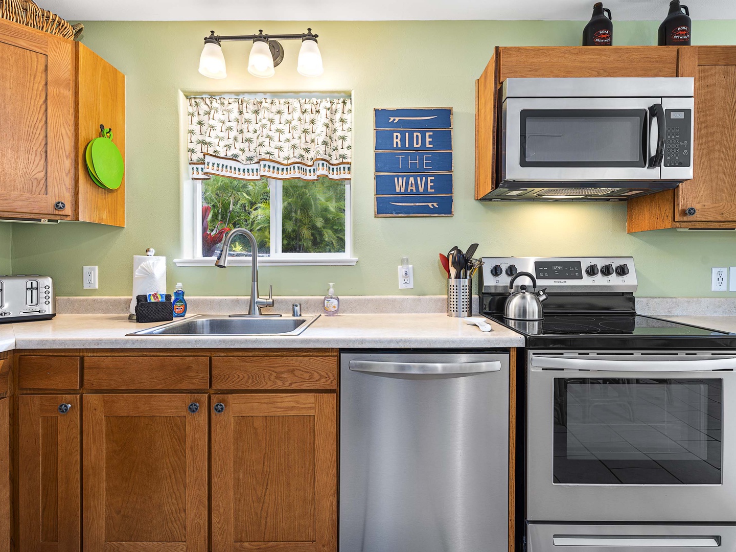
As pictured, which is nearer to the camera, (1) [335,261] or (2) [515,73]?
(2) [515,73]

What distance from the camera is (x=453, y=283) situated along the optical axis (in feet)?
6.48

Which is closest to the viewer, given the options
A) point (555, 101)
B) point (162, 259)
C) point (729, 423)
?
point (729, 423)

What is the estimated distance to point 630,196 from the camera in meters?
2.02

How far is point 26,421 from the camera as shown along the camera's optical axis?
144 cm

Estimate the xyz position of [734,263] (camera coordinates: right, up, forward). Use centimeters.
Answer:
(188, 6, 208)

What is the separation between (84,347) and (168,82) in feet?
4.69

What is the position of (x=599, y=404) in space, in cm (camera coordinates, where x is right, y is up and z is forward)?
(79, -44, 139)

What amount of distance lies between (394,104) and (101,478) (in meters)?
2.03

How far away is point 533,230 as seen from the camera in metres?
2.12

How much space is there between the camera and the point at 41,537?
1.46 meters

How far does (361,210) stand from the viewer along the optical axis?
2141 mm

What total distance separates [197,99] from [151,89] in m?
0.24

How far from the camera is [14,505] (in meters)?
1.45

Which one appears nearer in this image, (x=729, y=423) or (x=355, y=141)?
(x=729, y=423)

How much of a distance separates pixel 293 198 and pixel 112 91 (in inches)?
39.5

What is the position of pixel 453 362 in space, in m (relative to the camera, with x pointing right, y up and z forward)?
(0.30, -0.30, 1.42)

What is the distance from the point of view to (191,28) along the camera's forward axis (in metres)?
2.13

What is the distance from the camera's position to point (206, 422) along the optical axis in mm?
1437

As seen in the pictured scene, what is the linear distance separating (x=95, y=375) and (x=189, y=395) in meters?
0.34

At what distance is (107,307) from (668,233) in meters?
2.90

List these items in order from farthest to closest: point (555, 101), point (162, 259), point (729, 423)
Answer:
point (162, 259) > point (555, 101) > point (729, 423)

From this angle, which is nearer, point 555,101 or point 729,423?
point 729,423
